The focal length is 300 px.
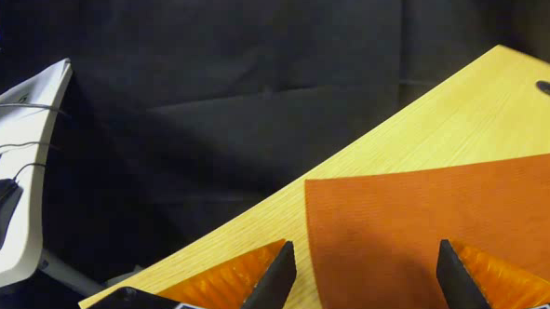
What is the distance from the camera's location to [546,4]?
0.909ft

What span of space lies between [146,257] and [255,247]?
867mm

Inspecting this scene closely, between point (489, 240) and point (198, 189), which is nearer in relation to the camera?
point (489, 240)

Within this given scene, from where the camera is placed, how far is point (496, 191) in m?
0.190

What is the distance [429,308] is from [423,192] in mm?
105

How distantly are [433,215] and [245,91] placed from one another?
0.487m

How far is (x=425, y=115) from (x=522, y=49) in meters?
0.360

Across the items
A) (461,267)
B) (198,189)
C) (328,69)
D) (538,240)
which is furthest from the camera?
(198,189)

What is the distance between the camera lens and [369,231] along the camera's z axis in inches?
7.57

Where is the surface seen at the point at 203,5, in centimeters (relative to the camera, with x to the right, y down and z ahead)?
(-15.5, -29.9, 48.2)

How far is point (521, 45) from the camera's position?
1.240 feet

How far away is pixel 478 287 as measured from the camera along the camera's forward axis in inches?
3.35

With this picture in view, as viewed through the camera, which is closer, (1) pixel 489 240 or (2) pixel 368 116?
(1) pixel 489 240

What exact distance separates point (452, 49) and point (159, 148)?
2.330 ft

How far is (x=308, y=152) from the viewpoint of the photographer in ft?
2.315

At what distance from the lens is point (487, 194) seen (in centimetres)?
19.1

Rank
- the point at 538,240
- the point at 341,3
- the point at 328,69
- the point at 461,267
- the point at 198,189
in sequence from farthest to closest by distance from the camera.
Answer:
1. the point at 198,189
2. the point at 328,69
3. the point at 341,3
4. the point at 538,240
5. the point at 461,267

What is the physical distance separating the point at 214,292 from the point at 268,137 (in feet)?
1.896

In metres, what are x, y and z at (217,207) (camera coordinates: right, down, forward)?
(-0.171, 0.168, 0.831)

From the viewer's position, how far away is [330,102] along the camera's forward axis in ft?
2.031

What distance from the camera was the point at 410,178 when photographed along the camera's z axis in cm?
22.2

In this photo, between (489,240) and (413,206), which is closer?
(489,240)

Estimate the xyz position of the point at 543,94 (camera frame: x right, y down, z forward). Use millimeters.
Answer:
(368, -92, 283)
